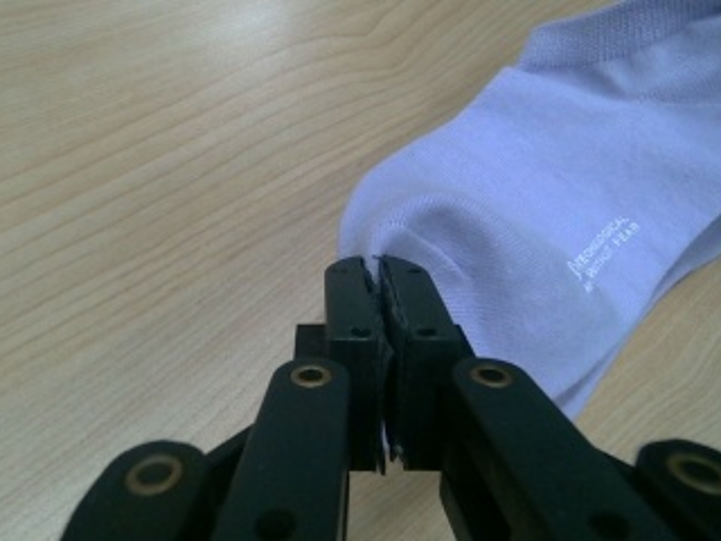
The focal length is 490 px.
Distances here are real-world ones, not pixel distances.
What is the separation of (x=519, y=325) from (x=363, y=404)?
0.054 meters

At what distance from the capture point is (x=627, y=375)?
17.3cm

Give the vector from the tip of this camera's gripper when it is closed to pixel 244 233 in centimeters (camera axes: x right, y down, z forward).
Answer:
(-4.3, -2.1, 6.1)

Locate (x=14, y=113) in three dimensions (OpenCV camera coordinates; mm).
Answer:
(-138, -63, 184)

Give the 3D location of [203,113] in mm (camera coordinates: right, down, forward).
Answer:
(-65, -65, 199)

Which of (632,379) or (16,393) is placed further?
(632,379)

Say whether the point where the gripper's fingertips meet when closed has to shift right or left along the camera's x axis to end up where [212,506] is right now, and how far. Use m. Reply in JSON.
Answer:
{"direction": "left", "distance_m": 0.018}

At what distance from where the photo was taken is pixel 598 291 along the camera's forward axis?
0.138 m

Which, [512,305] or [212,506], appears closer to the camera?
[212,506]

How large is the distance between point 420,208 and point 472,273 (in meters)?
0.021

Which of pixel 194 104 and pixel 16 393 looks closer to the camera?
pixel 16 393

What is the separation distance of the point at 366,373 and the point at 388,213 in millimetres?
35

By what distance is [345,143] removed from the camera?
203 mm

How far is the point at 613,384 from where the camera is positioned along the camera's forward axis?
0.170 metres

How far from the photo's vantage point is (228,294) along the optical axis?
0.536 feet

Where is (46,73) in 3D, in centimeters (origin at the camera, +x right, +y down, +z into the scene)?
(-13.3, -8.4, 19.6)

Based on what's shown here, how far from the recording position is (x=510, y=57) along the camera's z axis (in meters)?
0.244

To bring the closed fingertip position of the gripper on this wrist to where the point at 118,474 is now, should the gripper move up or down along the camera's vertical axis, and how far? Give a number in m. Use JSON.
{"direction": "down", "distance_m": 0.016}

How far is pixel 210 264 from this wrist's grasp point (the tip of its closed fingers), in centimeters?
7.6

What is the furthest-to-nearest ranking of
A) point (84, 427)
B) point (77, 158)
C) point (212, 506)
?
point (77, 158), point (84, 427), point (212, 506)

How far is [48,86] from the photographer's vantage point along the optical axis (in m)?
0.193

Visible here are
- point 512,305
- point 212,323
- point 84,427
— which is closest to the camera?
point 512,305

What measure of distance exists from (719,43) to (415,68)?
0.369 ft

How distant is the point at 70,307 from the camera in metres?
0.152

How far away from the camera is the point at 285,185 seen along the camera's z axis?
0.188 meters

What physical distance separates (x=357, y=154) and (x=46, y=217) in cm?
11.9
